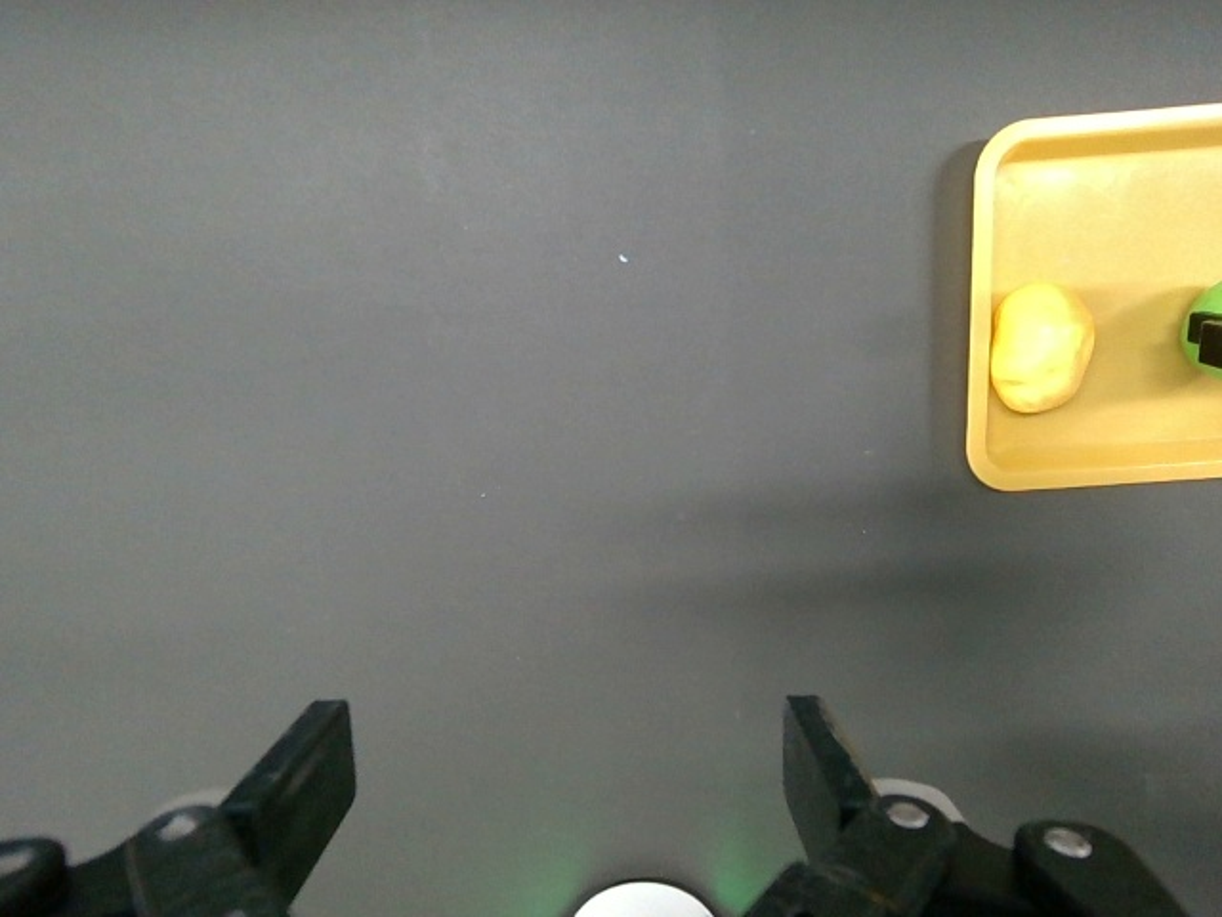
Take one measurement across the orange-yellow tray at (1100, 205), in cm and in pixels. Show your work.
Real size ≈ 26.3 cm
Opposite edges: (1094, 115), (1094, 484)
Size in pixels = 484 − 115 = 369 px
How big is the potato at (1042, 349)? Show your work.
Real size ≈ 8.9 cm
Opposite edges: (1042, 283), (1042, 409)
Size in pixels = 409 − 283 = 126 px
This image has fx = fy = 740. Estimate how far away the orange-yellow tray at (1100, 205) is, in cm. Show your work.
Depth = focal length × real size / size in pixels = 740 × 26.3 / 369 = 52.7 cm
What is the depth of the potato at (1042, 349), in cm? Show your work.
Depth = focal length × real size / size in pixels = 740 × 8.9 / 126 = 52.3 cm
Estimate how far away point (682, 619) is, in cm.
61.6
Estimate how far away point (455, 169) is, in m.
0.54
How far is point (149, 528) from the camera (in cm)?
60.7
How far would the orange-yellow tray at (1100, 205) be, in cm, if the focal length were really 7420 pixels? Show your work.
Depth = focal length × real size / size in pixels = 7420 × 26.3 / 369 = 528.9 cm
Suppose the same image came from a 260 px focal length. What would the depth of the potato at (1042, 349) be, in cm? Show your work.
Depth = focal length × real size / size in pixels = 260 × 8.9 / 126 = 18.4 cm
